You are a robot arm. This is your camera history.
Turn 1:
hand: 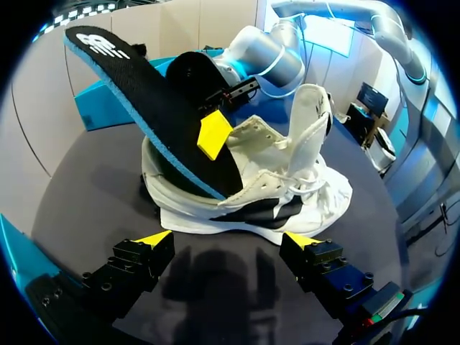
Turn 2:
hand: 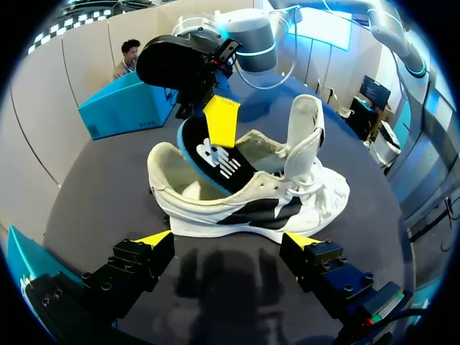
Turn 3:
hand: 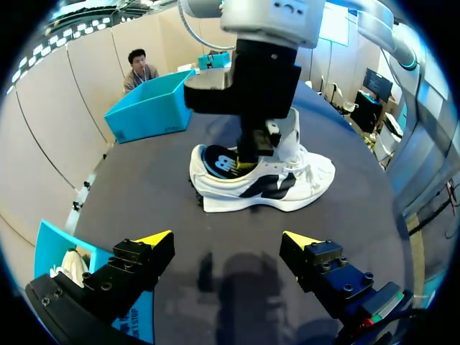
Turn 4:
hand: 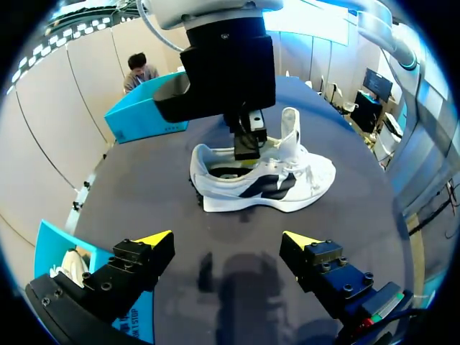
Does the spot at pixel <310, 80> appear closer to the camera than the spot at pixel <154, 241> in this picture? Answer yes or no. no
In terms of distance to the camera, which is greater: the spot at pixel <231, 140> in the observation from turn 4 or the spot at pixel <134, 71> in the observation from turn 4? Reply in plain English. Looks like the spot at pixel <134, 71> in the observation from turn 4.
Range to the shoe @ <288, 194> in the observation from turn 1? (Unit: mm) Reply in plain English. That's 139mm.
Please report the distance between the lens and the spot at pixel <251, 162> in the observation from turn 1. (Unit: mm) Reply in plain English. It's about 174mm away.
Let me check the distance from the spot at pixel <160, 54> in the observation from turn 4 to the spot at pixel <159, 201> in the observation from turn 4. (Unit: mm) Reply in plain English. approx 2682mm
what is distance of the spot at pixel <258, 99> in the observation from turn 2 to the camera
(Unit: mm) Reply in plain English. Around 487mm.
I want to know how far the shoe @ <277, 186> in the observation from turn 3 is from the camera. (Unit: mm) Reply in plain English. Roughly 235mm.
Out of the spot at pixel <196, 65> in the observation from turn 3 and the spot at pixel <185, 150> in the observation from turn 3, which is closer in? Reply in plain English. The spot at pixel <185, 150> in the observation from turn 3 is in front.
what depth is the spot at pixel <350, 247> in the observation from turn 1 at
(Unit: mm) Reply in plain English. It's about 170mm away.
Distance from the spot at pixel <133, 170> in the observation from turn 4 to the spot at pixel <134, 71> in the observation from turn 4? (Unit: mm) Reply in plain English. Just about 1609mm.
